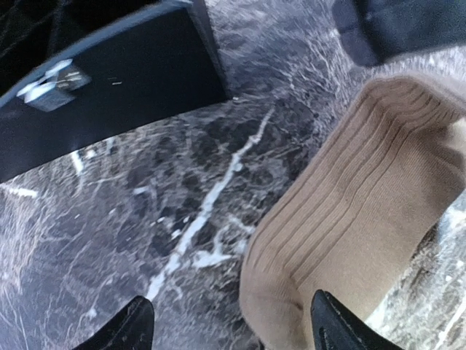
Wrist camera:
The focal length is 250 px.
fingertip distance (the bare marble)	2.9 inches
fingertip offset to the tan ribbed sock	right: 2.2 inches, up: 0.6 inches, forward: 1.1 inches
